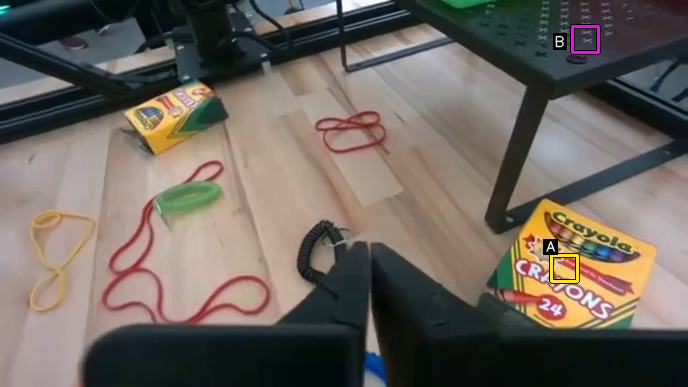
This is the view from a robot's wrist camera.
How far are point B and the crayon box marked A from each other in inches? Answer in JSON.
{"value_in": 5}
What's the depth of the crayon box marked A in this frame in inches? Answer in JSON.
{"value_in": 9}
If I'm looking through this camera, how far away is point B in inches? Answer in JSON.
{"value_in": 8}
